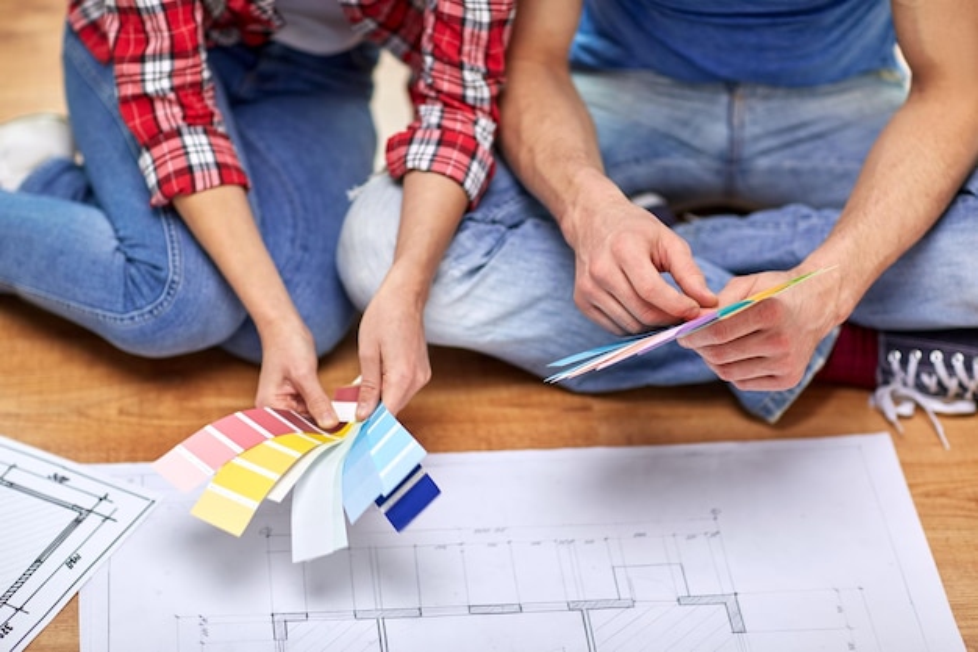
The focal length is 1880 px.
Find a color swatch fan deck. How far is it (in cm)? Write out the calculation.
Location: (303, 472)
Endpoints: (153, 466), (428, 476)
Size in the image = √((428 - 153)² + (476 - 466)²) = 275 px
Real size ≈ 27.3 cm
Distance from the camera = focal length × real size / size in the image = 1880 × 27.3 / 275 = 186.6 cm
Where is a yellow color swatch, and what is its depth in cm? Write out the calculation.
Location: (253, 479)
Endpoints: (203, 519), (344, 430)
Size in the image = √((344 - 203)² + (519 - 430)²) = 167 px
Real size ≈ 16.3 cm
Distance from the camera = focal length × real size / size in the image = 1880 × 16.3 / 167 = 183.5 cm
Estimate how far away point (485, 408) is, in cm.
221.7
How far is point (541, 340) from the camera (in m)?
2.19
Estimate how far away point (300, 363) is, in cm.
201.5
